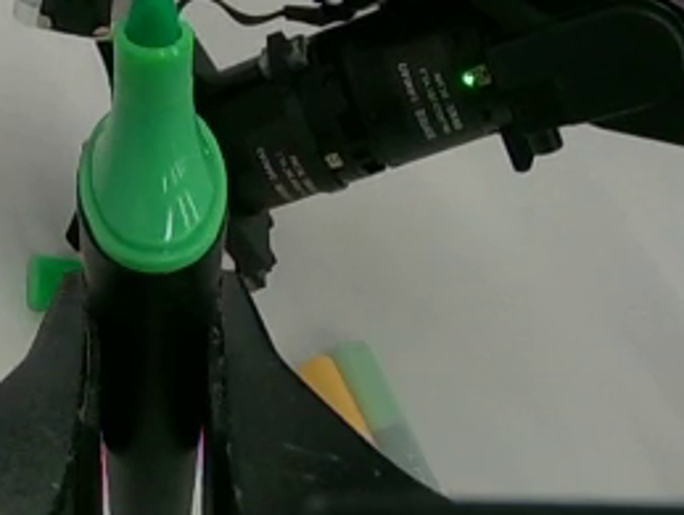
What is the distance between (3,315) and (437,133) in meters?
0.20

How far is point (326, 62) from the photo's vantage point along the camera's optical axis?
361 mm

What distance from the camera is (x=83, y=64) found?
0.56 meters

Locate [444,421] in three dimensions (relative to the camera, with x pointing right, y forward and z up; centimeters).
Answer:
(4.9, 53.9, -8.0)

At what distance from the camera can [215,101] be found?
0.37 metres

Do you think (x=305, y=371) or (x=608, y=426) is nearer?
(x=305, y=371)

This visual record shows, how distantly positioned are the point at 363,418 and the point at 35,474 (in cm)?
41.4

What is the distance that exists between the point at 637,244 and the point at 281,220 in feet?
1.00

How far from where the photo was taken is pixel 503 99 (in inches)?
13.25

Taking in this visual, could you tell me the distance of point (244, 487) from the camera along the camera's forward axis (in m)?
0.08

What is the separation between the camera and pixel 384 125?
358mm

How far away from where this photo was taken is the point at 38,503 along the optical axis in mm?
71

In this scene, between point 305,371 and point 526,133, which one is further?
point 305,371

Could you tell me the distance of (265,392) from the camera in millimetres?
101

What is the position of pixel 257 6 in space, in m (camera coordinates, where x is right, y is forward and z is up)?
(-0.058, 0.704, 0.173)

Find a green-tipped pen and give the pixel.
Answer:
(149, 228)

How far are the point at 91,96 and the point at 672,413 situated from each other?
38.3 cm
